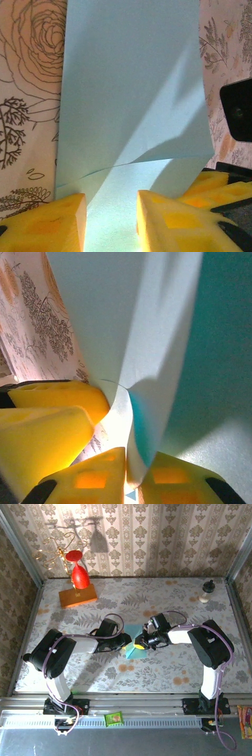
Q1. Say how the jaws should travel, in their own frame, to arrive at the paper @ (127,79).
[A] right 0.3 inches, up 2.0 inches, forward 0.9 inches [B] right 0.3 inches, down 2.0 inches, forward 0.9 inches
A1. A

